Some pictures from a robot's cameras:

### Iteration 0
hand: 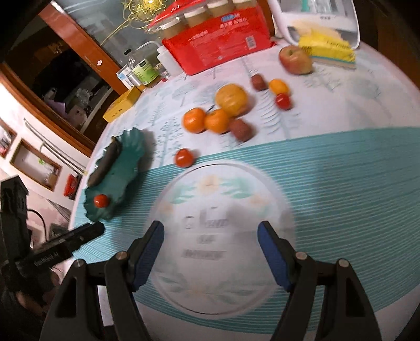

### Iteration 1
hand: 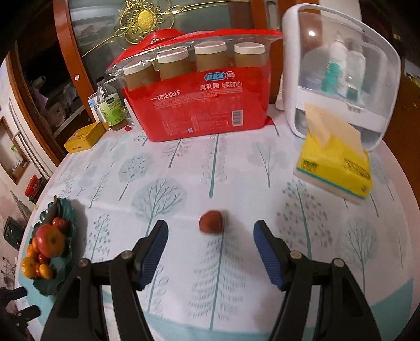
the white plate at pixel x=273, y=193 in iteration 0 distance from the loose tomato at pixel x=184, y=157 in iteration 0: 13 cm
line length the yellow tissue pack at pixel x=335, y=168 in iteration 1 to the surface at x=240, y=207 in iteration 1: 15 cm
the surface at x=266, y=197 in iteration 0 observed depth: 17 cm
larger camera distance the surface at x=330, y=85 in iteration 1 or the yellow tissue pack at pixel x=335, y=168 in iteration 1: the surface at x=330, y=85 in iteration 1
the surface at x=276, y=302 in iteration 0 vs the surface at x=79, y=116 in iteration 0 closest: the surface at x=276, y=302 in iteration 0
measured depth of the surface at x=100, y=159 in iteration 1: 36 cm
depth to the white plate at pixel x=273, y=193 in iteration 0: 17 cm
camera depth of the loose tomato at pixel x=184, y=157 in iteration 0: 23 cm
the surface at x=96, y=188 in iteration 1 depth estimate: 29 cm
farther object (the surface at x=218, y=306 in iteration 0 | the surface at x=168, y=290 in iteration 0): the surface at x=168, y=290 in iteration 0
